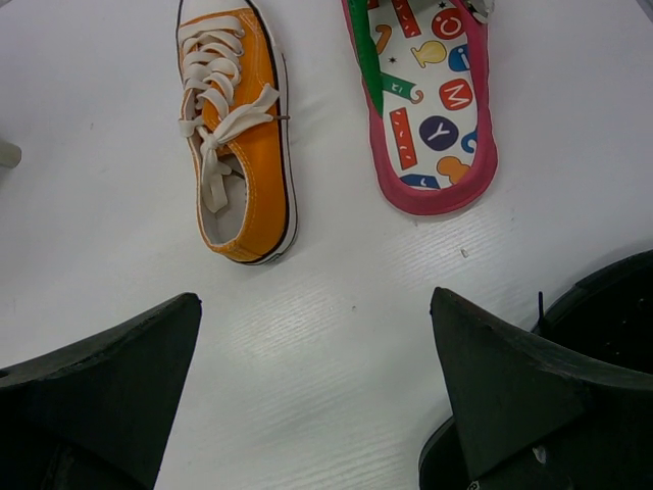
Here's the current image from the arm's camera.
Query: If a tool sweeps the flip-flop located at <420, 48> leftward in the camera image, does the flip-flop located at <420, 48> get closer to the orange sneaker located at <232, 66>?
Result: yes
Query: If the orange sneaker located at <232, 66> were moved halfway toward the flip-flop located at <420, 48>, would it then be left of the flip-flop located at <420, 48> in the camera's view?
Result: yes
